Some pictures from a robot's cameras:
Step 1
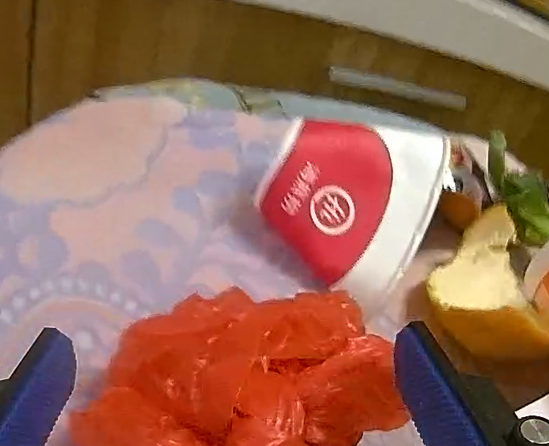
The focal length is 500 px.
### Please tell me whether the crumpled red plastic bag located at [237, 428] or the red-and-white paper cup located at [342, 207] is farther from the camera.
Checking the crumpled red plastic bag located at [237, 428] against the red-and-white paper cup located at [342, 207], the farther from the camera turns out to be the red-and-white paper cup.

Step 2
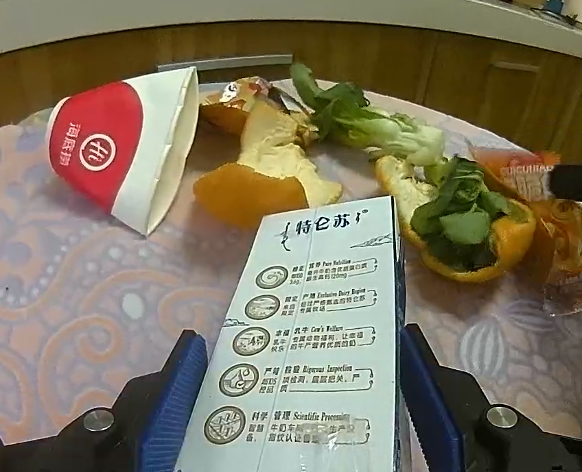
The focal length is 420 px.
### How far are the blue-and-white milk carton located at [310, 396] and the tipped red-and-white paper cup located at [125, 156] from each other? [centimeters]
The distance separating the blue-and-white milk carton located at [310, 396] and the tipped red-and-white paper cup located at [125, 156] is roughly 15.9 cm.

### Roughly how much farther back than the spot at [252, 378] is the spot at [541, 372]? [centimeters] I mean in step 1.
The depth offset of the spot at [541, 372] relative to the spot at [252, 378] is 7.9 cm.

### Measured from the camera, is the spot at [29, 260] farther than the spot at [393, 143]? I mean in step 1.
no

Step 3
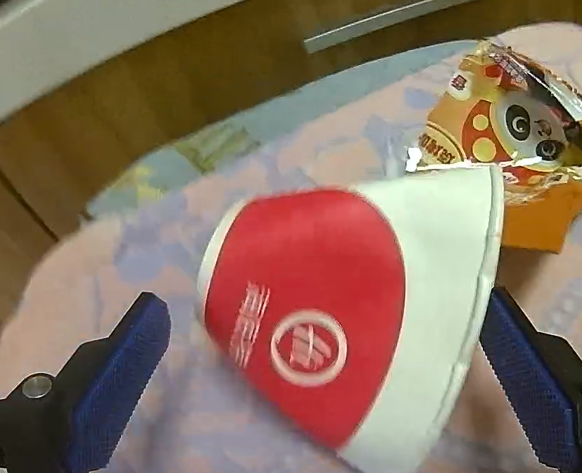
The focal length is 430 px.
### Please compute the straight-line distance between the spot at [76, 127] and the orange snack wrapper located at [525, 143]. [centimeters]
Going straight from the spot at [76, 127] to the orange snack wrapper located at [525, 143] covers 25.1 cm.

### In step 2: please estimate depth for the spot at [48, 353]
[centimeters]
The range from the camera to the spot at [48, 353] is 14.4 cm.

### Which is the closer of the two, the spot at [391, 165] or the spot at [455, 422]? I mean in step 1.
Of the spot at [455, 422] and the spot at [391, 165], the one nearer the lens is the spot at [455, 422].

